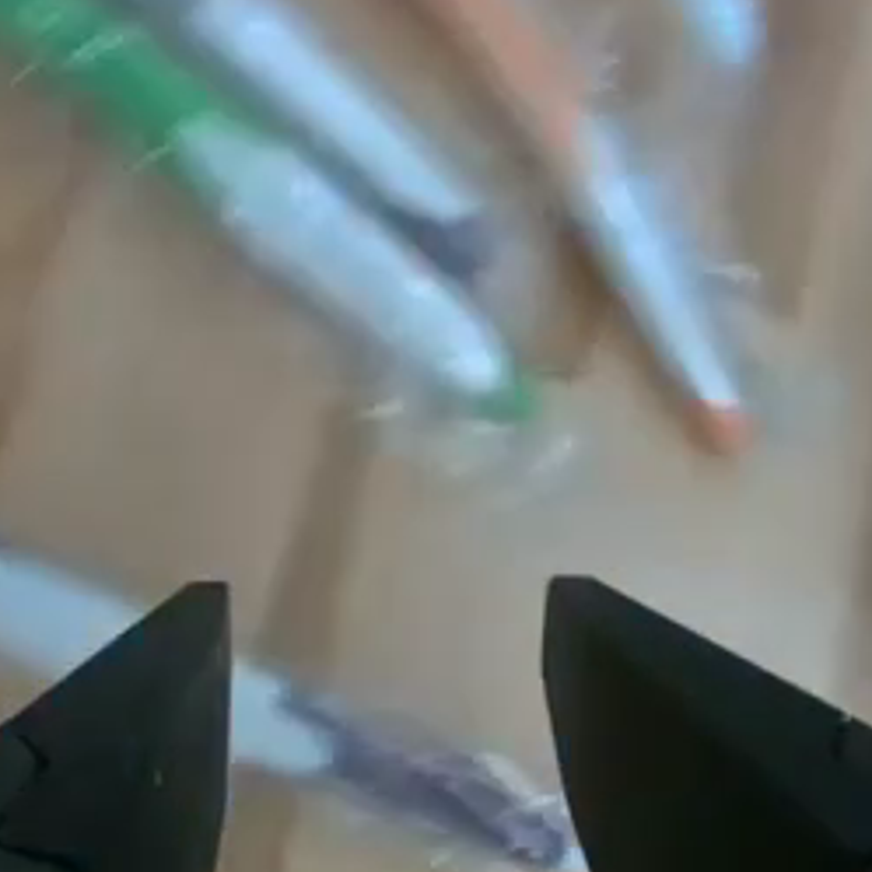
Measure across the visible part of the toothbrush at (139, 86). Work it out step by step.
Physical size ≈ 1.3 cm
Edges: (106, 127), (167, 54)
Size in the image = sqrt((167 - 106)^2 + (127 - 54)^2) = 95 px
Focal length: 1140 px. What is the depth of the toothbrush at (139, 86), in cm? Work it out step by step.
Depth = focal length * physical size / size in the image = 1140 * 1.3 / 95 = 15.6 cm
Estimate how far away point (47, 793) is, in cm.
6.5
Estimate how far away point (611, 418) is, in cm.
18.8
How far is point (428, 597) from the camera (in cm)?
17.5
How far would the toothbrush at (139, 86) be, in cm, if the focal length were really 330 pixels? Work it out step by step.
Depth = focal length * physical size / size in the image = 330 * 1.3 / 95 = 4.5 cm
